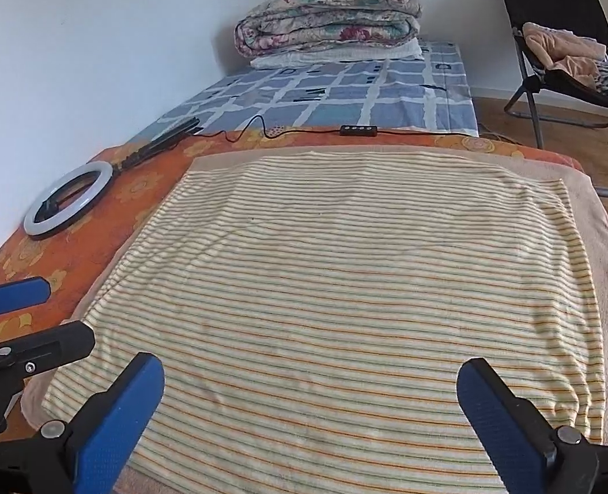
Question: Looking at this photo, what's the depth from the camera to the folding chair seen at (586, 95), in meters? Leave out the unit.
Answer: 0.65

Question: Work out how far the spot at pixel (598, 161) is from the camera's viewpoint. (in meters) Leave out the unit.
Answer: 1.02

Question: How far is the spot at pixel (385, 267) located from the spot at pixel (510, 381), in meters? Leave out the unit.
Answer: 0.17

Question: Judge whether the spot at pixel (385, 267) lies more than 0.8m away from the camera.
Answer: nope

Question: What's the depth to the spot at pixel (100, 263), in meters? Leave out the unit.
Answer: 0.47

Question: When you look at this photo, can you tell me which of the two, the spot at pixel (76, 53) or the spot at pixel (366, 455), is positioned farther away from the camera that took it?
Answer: spot at pixel (76, 53)

